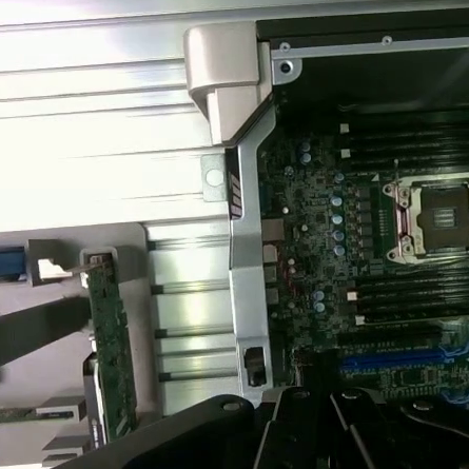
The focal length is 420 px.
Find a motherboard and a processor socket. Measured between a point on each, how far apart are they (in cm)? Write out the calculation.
Motherboard: pixel (435, 243), depth: about 35.2 cm
Processor socket: pixel (445, 213), depth: about 35.1 cm
Offset in the image plane: about 2.7 cm
Depth offset = 35.2 - 35.1 = 0.1 cm
Total distance = sqrt(offset in the image plane^2 + depth offset^2) = sqrt(2.7^2 + 0.1^2) = 2.7 cm
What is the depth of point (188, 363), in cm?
37.3
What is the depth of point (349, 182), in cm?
35.0
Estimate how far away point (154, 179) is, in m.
0.367
